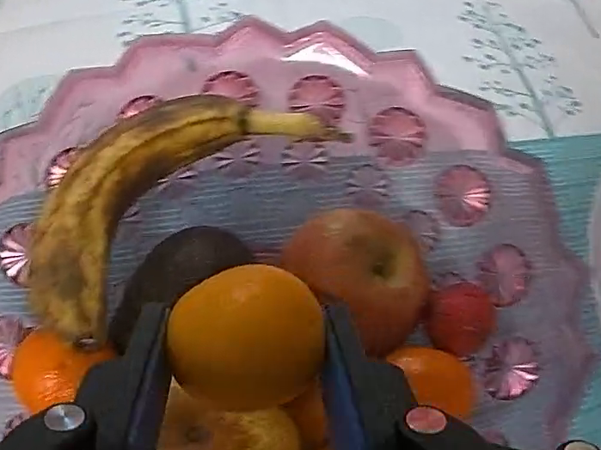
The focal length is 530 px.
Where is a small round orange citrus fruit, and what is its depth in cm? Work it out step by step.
Pixel: (246, 335)
Edge pixels: (167, 337), (323, 337)
Apparent span = 323 − 167 = 156 px
Actual span ≈ 3.2 cm
Depth = focal length × actual span / apparent span = 530 × 3.2 / 156 = 10.9 cm
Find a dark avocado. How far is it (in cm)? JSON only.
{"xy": [193, 254], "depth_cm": 21.6}
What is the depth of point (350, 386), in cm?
8.9
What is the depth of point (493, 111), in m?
0.225
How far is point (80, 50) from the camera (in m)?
0.335
